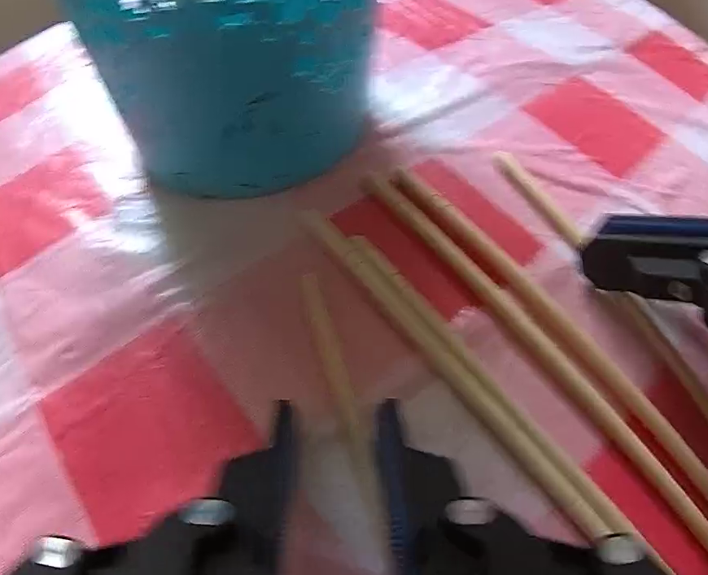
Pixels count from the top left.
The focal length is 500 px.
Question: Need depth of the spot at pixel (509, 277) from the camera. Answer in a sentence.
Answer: The z-distance from the camera to the spot at pixel (509, 277) is 15.8 centimeters.

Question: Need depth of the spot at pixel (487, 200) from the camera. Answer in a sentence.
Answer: The z-distance from the camera to the spot at pixel (487, 200) is 17.7 centimeters.

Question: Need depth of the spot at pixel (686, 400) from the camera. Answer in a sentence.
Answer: The z-distance from the camera to the spot at pixel (686, 400) is 13.3 centimeters.

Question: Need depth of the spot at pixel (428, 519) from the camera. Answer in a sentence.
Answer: The z-distance from the camera to the spot at pixel (428, 519) is 8.0 centimeters.

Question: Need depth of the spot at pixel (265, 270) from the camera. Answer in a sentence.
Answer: The z-distance from the camera to the spot at pixel (265, 270) is 15.9 centimeters.

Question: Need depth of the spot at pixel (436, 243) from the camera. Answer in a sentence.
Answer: The z-distance from the camera to the spot at pixel (436, 243) is 16.4 centimeters.

